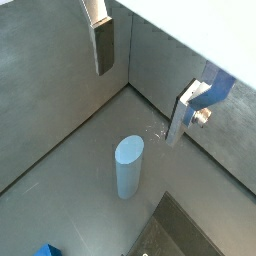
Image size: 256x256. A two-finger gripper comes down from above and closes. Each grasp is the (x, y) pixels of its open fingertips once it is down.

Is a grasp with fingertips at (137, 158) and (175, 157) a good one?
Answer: No

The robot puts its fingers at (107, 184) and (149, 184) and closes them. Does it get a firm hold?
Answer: No

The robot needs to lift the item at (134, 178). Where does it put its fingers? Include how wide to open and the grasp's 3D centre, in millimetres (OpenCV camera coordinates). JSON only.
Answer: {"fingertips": [[109, 162], [148, 165]], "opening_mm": 59, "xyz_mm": [6, 39, 234]}

